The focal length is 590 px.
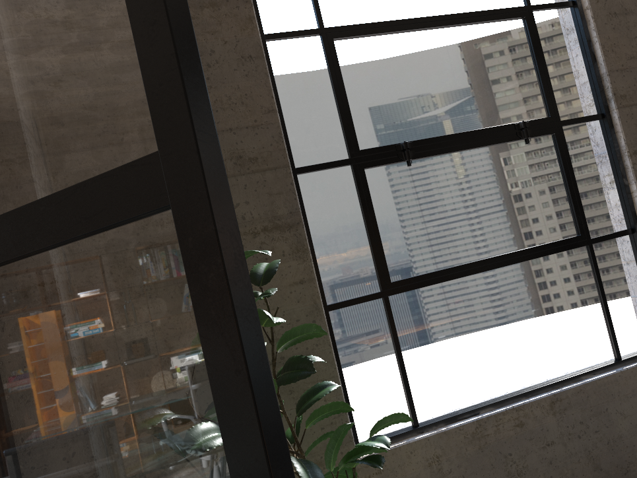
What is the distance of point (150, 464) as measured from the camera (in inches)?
22.2

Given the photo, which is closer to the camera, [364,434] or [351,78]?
[364,434]

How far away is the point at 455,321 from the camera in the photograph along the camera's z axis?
275 cm

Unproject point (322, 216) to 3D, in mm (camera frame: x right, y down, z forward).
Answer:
(18, -102, 2627)

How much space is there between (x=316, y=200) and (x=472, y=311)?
91 centimetres

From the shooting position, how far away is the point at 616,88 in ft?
10.0

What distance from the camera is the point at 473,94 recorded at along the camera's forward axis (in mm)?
2911

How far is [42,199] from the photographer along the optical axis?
1.97 ft

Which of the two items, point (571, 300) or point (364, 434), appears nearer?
point (364, 434)

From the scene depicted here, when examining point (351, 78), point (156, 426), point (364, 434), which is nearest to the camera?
point (156, 426)

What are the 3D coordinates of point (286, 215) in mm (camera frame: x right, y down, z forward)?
(-136, -100, 2508)

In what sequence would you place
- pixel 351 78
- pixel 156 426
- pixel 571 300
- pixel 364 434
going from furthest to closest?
pixel 571 300 > pixel 351 78 > pixel 364 434 > pixel 156 426

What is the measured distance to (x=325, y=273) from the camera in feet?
8.53

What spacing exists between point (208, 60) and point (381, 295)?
127 cm

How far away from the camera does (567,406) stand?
9.10ft

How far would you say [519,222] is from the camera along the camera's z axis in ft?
9.51

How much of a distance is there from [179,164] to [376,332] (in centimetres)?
222

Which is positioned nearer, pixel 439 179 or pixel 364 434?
pixel 364 434

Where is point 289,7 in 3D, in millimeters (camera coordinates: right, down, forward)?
(-134, -1065, 2696)

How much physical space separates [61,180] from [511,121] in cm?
271

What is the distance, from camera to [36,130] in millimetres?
611

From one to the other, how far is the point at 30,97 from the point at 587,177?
296cm

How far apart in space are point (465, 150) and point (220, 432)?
256 cm
